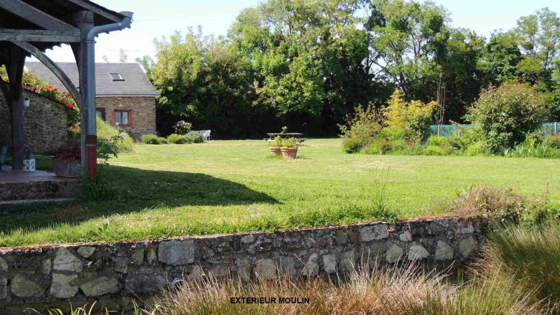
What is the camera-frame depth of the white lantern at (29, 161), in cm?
986.7
